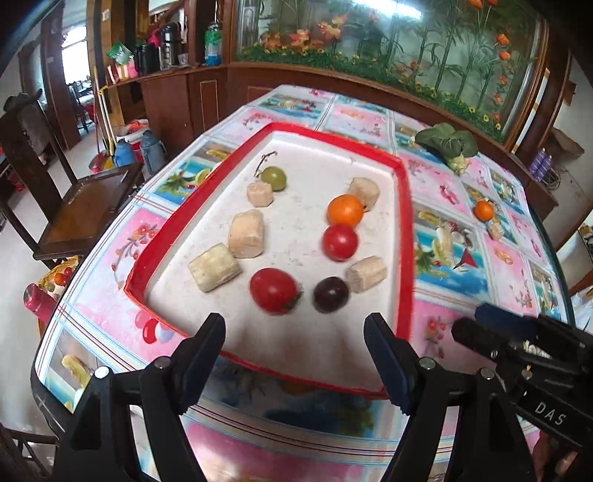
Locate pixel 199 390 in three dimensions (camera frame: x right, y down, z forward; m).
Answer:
(-0.037, 0.057, 0.068)

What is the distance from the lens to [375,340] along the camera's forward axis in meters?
0.092

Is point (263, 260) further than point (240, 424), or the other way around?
point (263, 260)

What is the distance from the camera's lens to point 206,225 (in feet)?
0.674

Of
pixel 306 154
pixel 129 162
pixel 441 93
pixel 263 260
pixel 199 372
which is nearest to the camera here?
pixel 199 372

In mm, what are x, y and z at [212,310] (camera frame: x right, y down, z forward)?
(-62, 51, 155)

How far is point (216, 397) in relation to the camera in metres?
0.118

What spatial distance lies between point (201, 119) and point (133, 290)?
1.430m

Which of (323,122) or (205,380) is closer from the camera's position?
(205,380)

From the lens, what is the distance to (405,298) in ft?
0.520

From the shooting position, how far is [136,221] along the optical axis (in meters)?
0.190

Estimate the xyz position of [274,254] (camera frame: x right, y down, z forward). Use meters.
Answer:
(-0.019, 0.011, 0.192)

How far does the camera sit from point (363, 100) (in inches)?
40.74

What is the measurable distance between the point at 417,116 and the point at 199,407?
1402 millimetres

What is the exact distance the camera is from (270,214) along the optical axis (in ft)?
0.728

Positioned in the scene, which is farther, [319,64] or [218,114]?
[218,114]

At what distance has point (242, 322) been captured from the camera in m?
0.153

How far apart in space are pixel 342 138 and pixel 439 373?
0.302 m

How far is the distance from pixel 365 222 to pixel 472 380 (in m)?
0.191

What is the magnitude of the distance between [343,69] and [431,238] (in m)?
1.178

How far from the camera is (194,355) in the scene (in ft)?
0.238

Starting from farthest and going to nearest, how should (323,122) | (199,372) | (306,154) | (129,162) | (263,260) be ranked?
1. (129,162)
2. (323,122)
3. (306,154)
4. (263,260)
5. (199,372)

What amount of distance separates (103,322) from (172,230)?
0.337 feet
